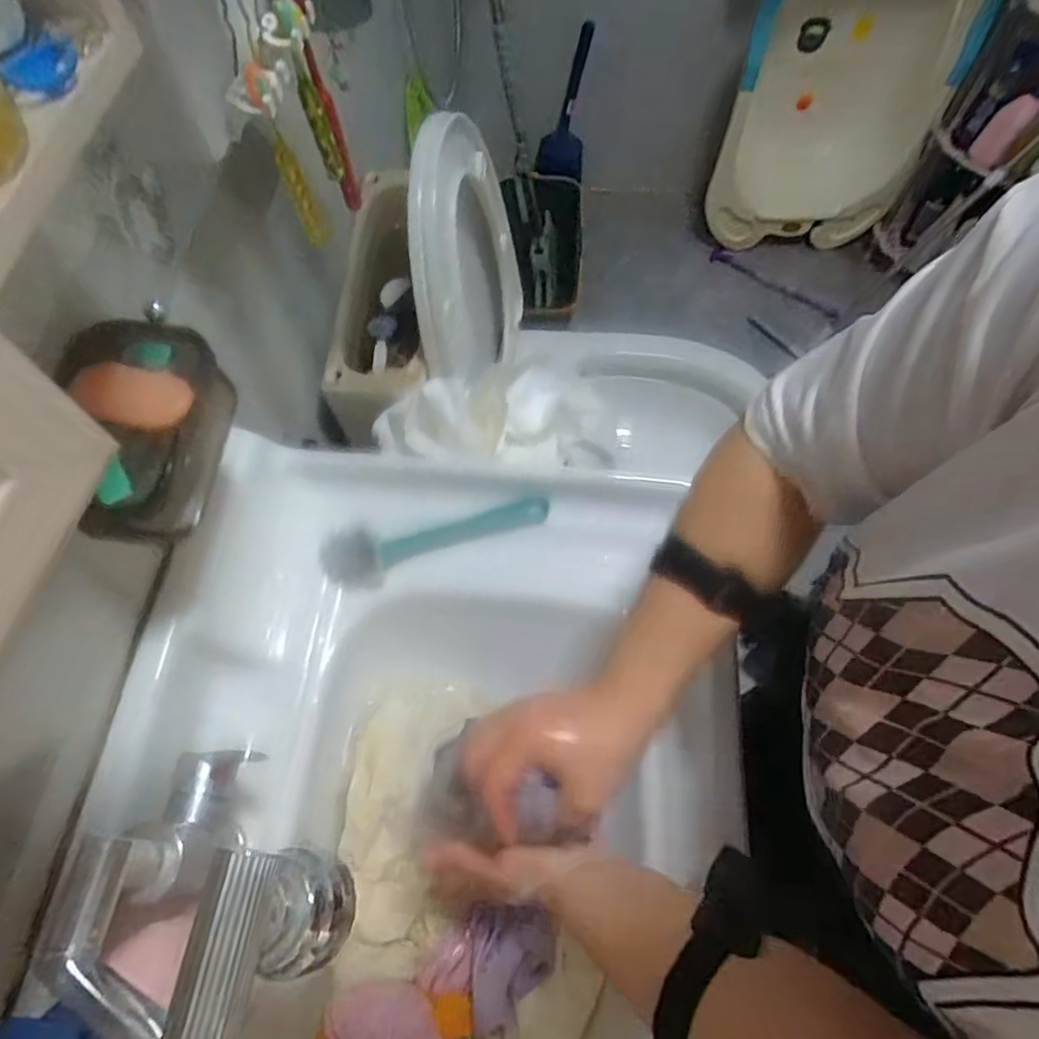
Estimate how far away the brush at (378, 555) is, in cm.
58.8
